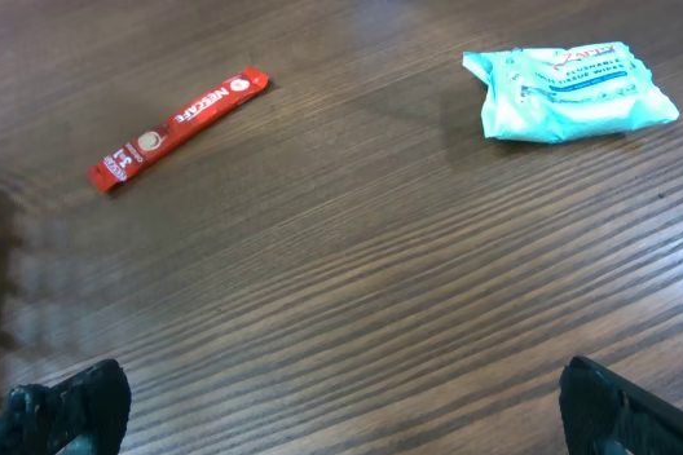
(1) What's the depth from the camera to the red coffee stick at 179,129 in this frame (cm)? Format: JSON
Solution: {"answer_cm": 32.2}
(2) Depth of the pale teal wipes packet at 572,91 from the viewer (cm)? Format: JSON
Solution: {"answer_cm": 27.0}
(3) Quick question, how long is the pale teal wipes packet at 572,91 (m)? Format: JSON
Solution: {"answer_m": 0.111}
